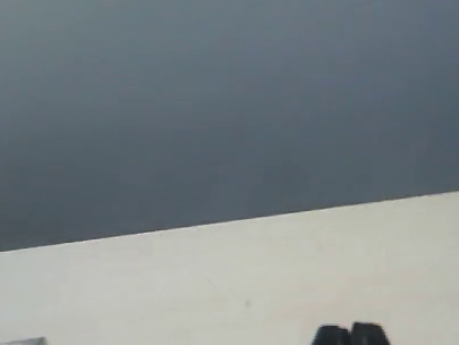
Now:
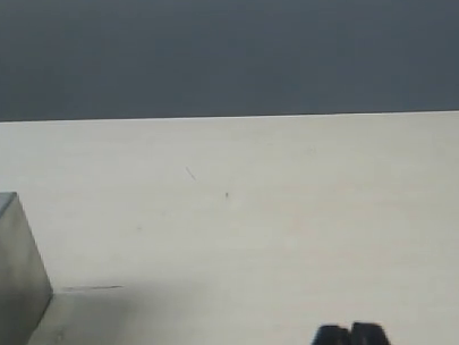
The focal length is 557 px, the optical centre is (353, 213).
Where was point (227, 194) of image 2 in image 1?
[247, 305]
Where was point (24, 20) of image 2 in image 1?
[50, 143]
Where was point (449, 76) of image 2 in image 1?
[457, 155]
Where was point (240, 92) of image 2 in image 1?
[257, 189]
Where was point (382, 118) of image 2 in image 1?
[395, 209]
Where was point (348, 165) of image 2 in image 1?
[365, 262]
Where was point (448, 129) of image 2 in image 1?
out of view
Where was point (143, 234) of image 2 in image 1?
out of view
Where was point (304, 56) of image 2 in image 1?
[315, 150]
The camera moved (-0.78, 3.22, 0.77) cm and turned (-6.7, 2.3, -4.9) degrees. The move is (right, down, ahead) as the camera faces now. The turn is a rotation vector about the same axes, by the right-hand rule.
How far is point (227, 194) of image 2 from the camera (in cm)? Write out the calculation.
Same point in image 1: (247, 305)
Lens distortion: small
With the camera's turn undone = (247, 305) rotated by (6.7, -2.3, 4.9) degrees = (220, 229)
Disparity in y = 229 − 194 = 35 px
Pixels from centre = 229 − 213 = 16 px
Depth = (focal length × move down − pixels from centre × move ahead) / disparity = (557 × 3.22 − 16 × 0.77) / 35 = (1793.54 − 12.32) / 35 = 1781.22 / 35 = 50.9 cm
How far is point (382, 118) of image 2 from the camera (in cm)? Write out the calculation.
Same point in image 1: (395, 209)
Lens distortion: small
With the camera's turn undone = (395, 209) rotated by (6.7, -2.3, 4.9) degrees = (376, 146)
Disparity in y = 146 − 118 = 28 px
Pixels from centre = 146 − 213 = -67 px
Depth = (focal length × move down − pixels from centre × move ahead) / disparity = (557 × 3.22 − (-67) × 0.77) / 28 = (1793.54 − (-51.59)) / 28 = 1845.13 / 28 = 65.9 cm
